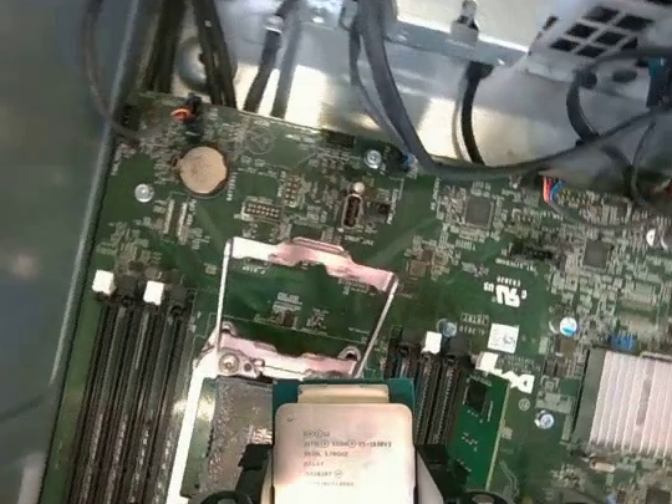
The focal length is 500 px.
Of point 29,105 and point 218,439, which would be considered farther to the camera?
point 218,439

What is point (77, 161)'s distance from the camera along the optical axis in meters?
0.184

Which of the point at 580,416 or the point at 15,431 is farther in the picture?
the point at 580,416

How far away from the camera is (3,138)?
135mm

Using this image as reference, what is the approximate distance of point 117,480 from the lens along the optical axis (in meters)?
0.202

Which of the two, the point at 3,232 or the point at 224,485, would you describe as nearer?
the point at 3,232

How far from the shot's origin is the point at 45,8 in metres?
0.144

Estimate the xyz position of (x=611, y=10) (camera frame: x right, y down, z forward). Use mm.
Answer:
(110, -97, 205)

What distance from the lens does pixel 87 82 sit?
18.0 centimetres

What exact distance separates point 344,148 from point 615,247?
0.133m

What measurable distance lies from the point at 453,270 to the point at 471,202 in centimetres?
3.2

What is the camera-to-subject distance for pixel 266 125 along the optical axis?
0.218m

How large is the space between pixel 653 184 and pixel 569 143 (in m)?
0.041

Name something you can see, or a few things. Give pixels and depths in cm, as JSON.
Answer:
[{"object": "cpu cover", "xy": [316, 256], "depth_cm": 21.4}]

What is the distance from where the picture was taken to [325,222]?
219 mm

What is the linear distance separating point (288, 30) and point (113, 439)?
201mm

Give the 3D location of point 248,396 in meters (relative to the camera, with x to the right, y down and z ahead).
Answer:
(-0.038, 0.062, 0.208)

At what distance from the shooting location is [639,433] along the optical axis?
216mm
